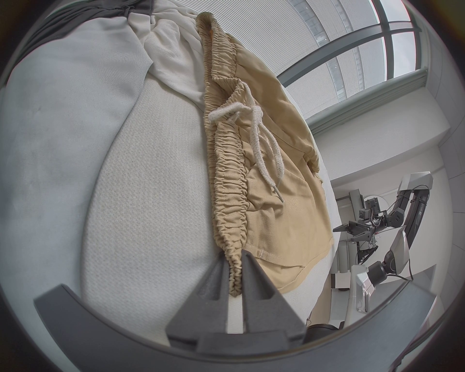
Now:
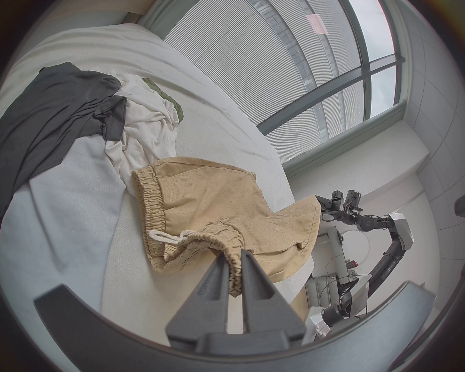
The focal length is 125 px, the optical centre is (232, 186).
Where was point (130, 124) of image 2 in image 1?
[160, 11]
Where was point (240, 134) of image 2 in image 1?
hidden
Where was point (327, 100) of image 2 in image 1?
[342, 58]
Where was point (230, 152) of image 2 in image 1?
hidden
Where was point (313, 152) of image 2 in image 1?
[331, 111]
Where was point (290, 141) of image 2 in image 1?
[306, 98]
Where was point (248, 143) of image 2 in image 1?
hidden
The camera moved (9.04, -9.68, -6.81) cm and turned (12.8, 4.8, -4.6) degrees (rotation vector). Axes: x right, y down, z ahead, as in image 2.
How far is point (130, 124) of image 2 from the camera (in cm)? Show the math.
In image 1: (160, 11)
Lens distortion: too large to triangulate
Depth by eye ≈ 15.5 cm
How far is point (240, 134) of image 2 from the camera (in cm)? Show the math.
In image 1: hidden, so can't triangulate
Depth by eye ≈ 68.4 cm
